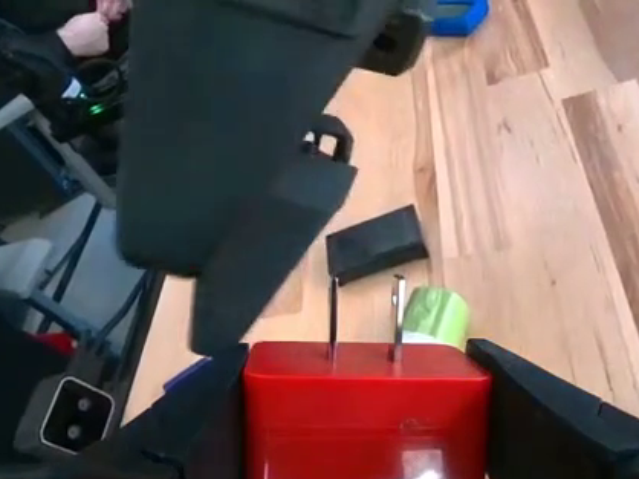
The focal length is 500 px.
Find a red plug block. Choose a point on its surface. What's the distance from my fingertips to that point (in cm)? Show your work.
Where the fingertips would meet: at (369, 360), depth ≈ 10.9 cm
Red plug block: at (367, 423), depth ≈ 8.7 cm
Ahead = object depth - fingertip depth = 8.7 - 10.9 = -2.2 cm
Right of the fingertips ≈ -0.2 cm
Down from the fingertips ≈ 0.8 cm
Total distance = √(ahead² + right² + down²) = √((-2.2)² + (-0.2)² + 0.8²) = 2.3 cm
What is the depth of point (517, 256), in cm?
28.1
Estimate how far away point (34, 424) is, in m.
0.294
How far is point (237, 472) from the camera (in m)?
0.088
